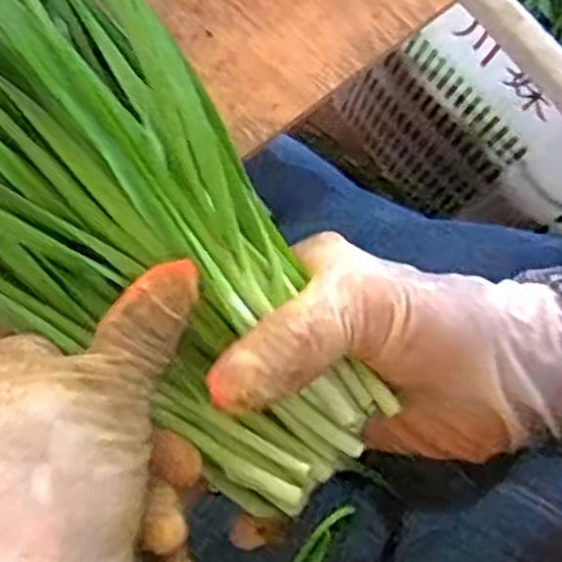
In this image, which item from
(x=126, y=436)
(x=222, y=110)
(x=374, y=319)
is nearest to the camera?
(x=126, y=436)

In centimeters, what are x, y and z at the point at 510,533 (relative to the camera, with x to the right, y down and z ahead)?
(8.9, 9.9, 34.8)

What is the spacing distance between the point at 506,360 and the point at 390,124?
22.82 inches

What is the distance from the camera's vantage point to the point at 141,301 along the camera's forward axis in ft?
0.76

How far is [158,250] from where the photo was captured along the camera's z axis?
0.795 feet

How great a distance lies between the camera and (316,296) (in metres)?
0.24

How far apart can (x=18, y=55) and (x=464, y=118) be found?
52.0 cm

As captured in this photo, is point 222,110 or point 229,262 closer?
point 229,262

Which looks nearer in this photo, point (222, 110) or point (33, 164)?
point (33, 164)

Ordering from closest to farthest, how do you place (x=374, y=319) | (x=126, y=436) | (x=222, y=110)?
(x=126, y=436), (x=374, y=319), (x=222, y=110)

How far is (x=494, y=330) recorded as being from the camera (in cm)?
25.1

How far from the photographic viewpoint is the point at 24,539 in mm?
180

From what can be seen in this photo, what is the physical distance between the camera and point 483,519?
0.35m

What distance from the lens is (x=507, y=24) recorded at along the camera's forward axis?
1.820ft

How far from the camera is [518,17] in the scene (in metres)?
0.55

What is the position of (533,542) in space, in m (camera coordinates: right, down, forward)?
(0.096, 0.100, 0.345)

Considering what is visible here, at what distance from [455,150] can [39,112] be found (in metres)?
0.55

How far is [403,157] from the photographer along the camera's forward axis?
0.81m

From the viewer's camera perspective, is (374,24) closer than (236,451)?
No

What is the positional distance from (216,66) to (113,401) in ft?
0.59

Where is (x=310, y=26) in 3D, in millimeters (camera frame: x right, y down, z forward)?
(14, -120, 348)

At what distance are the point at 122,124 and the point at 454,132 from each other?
1.714ft
